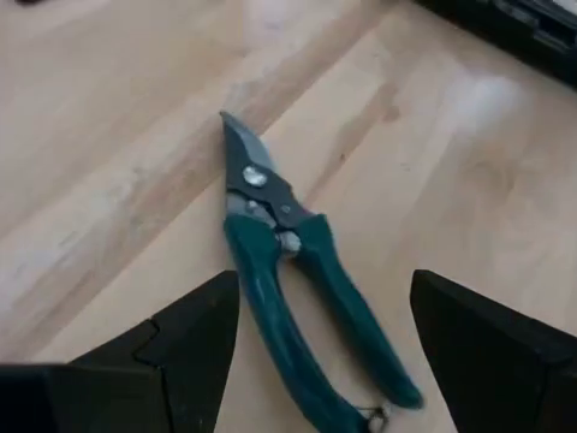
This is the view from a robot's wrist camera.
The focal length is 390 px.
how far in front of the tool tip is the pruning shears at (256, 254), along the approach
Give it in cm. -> 4.8 cm
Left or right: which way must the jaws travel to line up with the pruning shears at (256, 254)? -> Left
